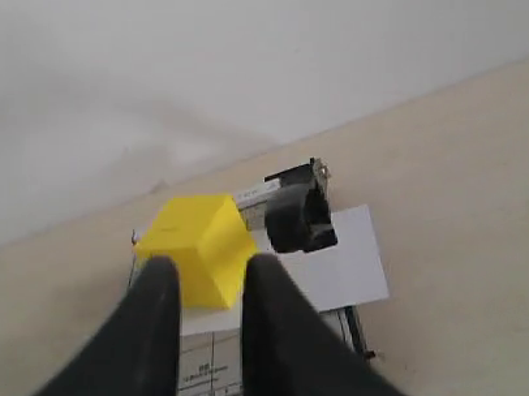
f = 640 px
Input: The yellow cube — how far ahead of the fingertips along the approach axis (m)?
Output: 0.302 metres forward.
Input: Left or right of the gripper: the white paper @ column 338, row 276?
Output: Easy: right.
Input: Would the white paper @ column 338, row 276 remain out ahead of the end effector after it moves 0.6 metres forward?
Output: No.
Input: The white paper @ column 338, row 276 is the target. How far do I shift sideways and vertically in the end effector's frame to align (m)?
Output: It's 0.090 metres right and 0.179 metres down in the gripper's frame.
